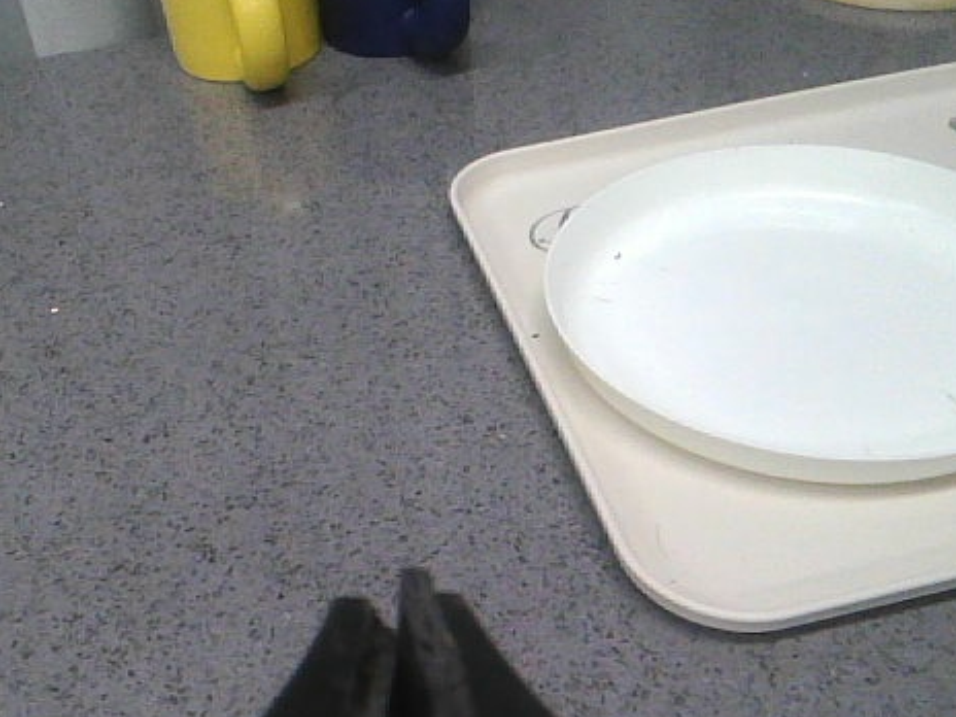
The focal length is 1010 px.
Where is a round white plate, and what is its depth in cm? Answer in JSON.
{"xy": [806, 314], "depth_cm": 36.8}
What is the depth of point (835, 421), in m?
0.327
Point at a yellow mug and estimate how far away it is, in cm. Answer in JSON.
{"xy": [248, 36], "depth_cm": 52.0}
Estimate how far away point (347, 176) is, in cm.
48.3
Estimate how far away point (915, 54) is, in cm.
51.5
